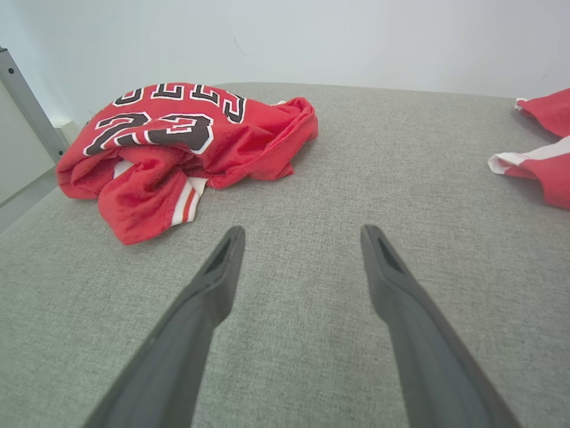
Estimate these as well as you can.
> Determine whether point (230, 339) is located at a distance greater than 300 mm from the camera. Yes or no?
no
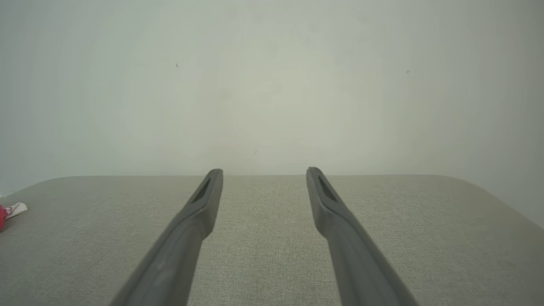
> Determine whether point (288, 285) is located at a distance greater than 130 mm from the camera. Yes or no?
yes
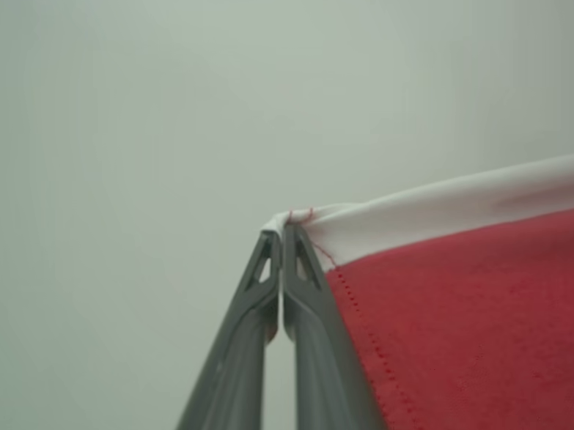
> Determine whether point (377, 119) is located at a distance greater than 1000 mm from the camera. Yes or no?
no
